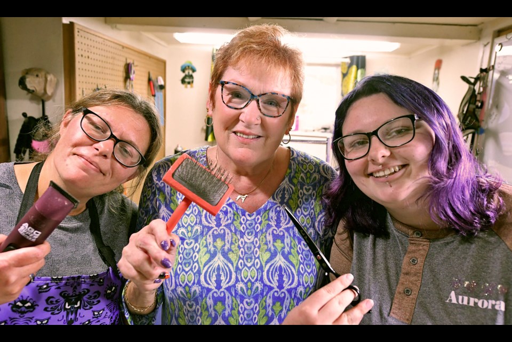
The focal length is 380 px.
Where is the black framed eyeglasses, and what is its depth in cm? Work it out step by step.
Location: (383, 133)
Endpoints: (340, 150), (420, 119)
Size in pixels = √((420 − 340)² + (150 − 119)²) = 86 px
Real size ≈ 12.5 cm
Depth = focal length × real size / size in pixels = 380 × 12.5 / 86 = 55.2 cm
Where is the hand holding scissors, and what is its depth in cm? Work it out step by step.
Location: (320, 255)
Endpoints: (284, 207), (358, 302)
Size in pixels = √((358 − 284)² + (302 − 207)²) = 120 px
Real size ≈ 20.8 cm
Depth = focal length × real size / size in pixels = 380 × 20.8 / 120 = 65.9 cm
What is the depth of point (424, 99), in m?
0.571
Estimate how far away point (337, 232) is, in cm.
68.2
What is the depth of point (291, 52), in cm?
68.2
